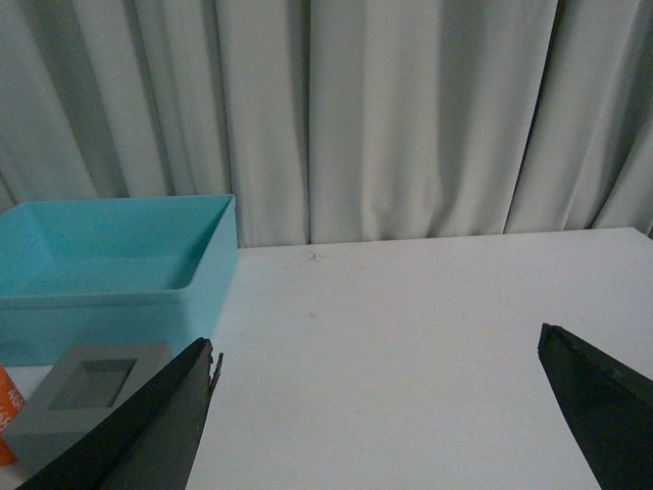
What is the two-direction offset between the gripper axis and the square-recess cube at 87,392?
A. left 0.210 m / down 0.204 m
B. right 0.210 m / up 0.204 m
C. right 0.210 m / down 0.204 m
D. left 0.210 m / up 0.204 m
A
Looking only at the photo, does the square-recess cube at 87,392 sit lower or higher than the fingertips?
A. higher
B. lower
B
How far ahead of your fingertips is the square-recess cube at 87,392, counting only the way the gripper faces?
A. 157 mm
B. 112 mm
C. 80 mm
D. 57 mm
A
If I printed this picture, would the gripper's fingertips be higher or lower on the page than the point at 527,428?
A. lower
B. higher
B
